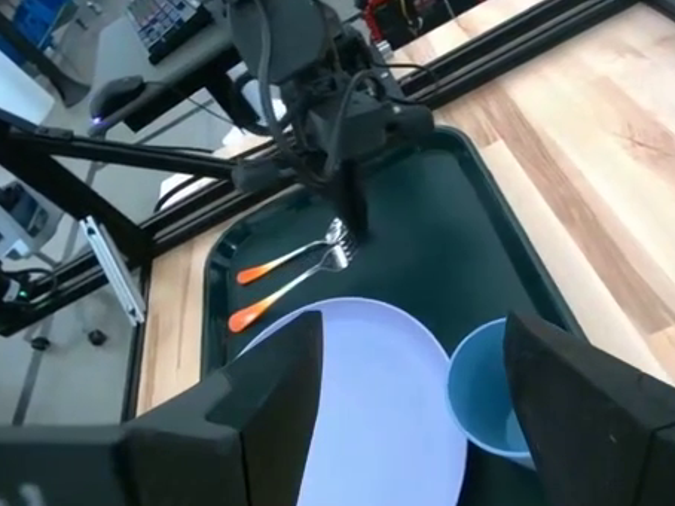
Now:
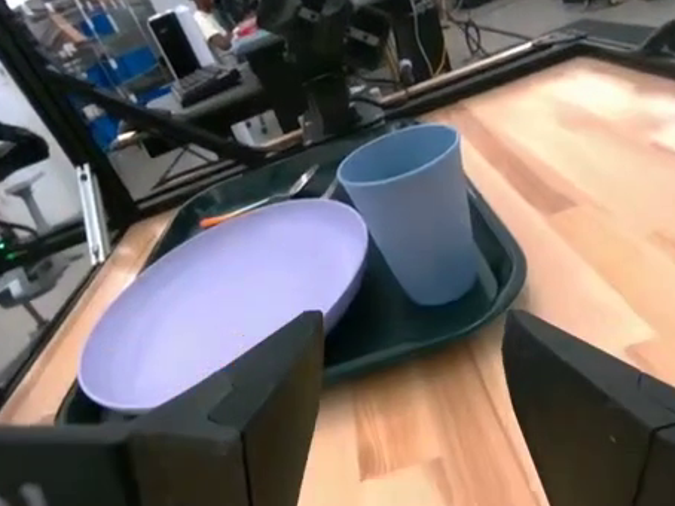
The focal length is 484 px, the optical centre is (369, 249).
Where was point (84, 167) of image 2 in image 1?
[87, 220]
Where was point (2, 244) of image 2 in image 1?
[22, 292]
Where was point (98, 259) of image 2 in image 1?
[138, 319]
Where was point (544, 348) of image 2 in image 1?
on the gripper
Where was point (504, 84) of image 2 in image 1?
[549, 51]
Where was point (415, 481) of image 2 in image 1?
out of view
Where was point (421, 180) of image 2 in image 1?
hidden
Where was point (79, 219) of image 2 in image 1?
[89, 258]
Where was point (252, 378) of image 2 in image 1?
on the gripper
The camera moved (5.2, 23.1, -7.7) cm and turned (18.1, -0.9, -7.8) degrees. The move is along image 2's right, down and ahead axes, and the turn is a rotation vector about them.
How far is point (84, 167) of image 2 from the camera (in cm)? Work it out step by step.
In image 1: (87, 220)
Lens distortion: small
With the camera's turn undone = (87, 220) rotated by (-18.1, 0.9, 7.8) degrees = (88, 336)
Shift in y = 336 − 167 = 169 px
Pixels from centre = 336 − 249 = 87 px
Depth = (focal length × move down − pixels from centre × move ahead) ÷ shift = (484 × 23.1 − 87 × (-7.7)) ÷ 169 = (11180.4 − (-669.9)) ÷ 169 = 11850.3 ÷ 169 = 70.1 cm
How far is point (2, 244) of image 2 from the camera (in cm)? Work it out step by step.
In image 1: (22, 292)
Lens distortion: small
With the camera's turn undone = (22, 292) rotated by (-18.1, 0.9, 7.8) degrees = (-2, 402)
Shift in y = 402 − 244 = 158 px
Pixels from centre = 402 − 249 = 153 px
Depth = (focal length × move down − pixels from centre × move ahead) ÷ shift = (484 × 23.1 − 153 × (-7.7)) ÷ 158 = (11180.4 − (-1178.1)) ÷ 158 = 12358.5 ÷ 158 = 78.2 cm
